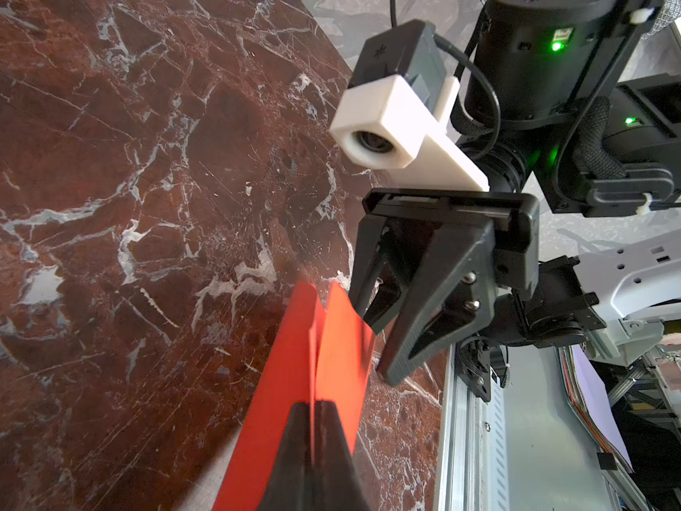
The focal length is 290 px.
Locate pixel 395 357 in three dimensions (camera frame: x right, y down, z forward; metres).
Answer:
(0.026, 0.046, 0.141)

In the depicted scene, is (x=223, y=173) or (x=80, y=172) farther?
(x=223, y=173)

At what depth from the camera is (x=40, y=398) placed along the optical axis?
122 millimetres

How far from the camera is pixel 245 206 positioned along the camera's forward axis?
9.76 inches

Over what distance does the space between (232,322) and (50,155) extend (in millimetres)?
149

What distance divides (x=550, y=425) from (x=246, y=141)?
2.118ft

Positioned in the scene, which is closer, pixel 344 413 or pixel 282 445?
pixel 282 445

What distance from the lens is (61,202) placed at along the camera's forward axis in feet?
0.504

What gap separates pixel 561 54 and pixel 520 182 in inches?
2.67

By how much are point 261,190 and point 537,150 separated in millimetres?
219

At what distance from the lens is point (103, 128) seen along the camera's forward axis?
186 millimetres

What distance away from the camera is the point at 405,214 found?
0.568ft

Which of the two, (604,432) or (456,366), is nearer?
(456,366)

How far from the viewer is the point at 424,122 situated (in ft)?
0.398

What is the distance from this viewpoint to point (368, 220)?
0.186 metres

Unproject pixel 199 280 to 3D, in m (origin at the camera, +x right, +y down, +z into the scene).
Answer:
(-0.101, 0.017, 0.195)

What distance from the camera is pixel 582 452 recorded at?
59.3 centimetres

